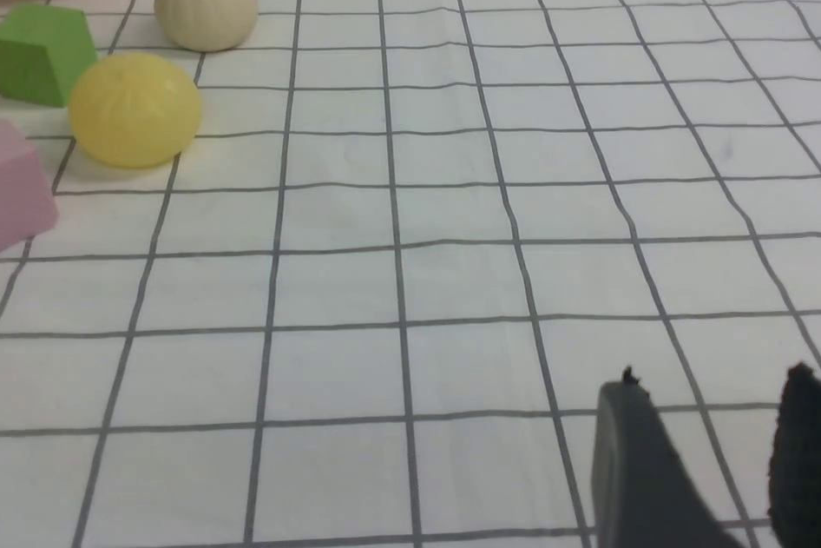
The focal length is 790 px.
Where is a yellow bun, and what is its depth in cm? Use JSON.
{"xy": [133, 97], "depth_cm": 32.6}
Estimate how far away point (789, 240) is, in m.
0.32
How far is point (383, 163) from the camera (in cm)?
35.0
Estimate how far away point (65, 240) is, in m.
0.31
